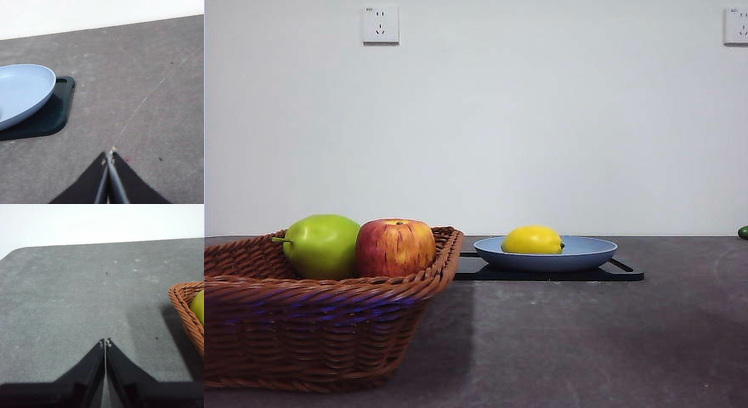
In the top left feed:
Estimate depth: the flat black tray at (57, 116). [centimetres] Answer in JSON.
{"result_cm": 38.9}

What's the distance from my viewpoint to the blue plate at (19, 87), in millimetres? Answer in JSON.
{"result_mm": 466}

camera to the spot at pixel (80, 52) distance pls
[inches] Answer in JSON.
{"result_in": 23.9}

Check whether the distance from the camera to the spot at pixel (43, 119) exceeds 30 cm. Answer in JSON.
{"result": true}

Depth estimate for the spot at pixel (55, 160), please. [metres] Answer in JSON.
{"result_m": 0.318}

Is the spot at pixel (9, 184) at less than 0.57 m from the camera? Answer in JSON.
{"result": true}

